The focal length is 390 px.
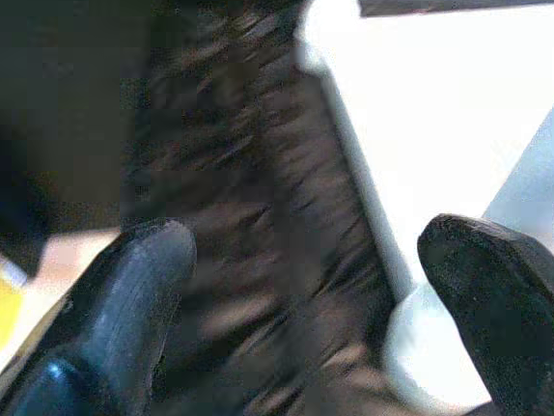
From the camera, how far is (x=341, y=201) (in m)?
0.278

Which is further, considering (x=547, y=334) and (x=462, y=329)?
(x=462, y=329)

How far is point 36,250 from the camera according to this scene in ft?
2.826

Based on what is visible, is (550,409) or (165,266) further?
(165,266)

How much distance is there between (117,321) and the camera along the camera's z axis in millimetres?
62

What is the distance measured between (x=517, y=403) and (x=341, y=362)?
0.481 feet

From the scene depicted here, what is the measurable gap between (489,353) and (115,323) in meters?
0.069

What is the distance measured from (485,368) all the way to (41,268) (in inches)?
38.77

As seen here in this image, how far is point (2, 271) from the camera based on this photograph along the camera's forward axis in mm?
842

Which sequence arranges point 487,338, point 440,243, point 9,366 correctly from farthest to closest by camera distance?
1. point 440,243
2. point 487,338
3. point 9,366

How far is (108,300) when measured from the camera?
0.062m

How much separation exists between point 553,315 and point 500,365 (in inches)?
0.68

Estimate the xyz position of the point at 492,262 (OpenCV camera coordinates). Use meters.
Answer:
(0.042, 0.011, 0.075)

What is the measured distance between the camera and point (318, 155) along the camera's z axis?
309 millimetres

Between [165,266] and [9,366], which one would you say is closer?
[9,366]

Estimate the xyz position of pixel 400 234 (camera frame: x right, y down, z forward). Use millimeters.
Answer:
(75, 16, 238)

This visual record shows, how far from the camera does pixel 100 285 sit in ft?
0.211

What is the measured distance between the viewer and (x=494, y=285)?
7.4 centimetres

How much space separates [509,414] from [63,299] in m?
0.080

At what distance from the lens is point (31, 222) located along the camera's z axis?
850 mm

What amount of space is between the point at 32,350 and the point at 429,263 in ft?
0.288

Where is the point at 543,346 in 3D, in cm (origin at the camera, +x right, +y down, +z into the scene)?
(4.3, 2.2, 6.2)

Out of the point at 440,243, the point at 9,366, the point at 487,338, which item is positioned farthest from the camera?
the point at 440,243
